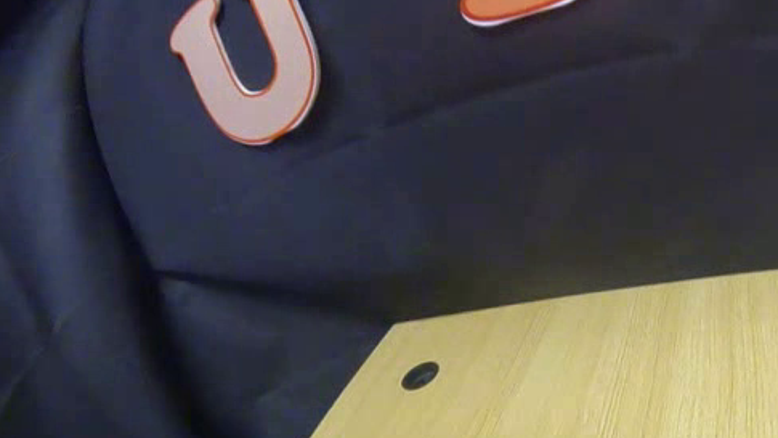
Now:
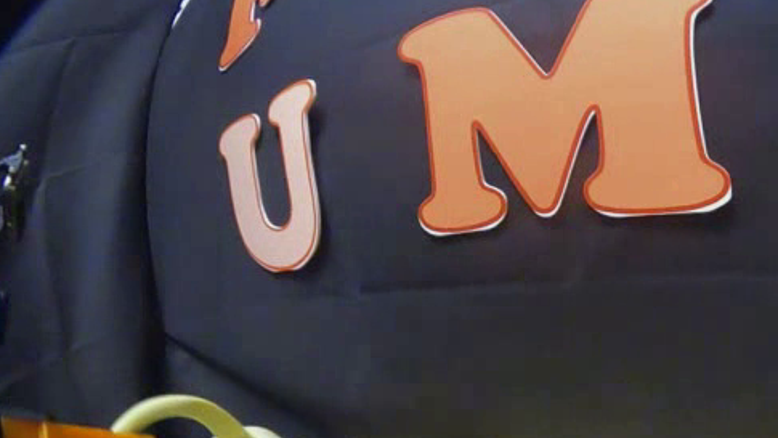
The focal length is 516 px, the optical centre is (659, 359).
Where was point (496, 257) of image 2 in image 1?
[574, 41]
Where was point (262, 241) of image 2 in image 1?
[242, 115]
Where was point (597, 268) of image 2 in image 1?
[716, 35]
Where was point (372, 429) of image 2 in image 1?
[425, 293]
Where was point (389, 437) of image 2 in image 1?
[446, 298]
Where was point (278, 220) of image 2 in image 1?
[259, 84]
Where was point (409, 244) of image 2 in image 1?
[447, 54]
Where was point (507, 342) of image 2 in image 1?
[601, 144]
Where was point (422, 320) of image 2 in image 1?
[478, 138]
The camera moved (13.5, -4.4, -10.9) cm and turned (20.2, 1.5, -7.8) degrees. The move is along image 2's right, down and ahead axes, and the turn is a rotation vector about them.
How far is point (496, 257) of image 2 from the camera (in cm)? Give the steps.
In image 1: (574, 41)
Lens distortion: too large to triangulate
Depth ~ 54.1 cm
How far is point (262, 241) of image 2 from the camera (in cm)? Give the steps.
In image 1: (242, 115)
Lens distortion: too large to triangulate
Depth ~ 57.4 cm
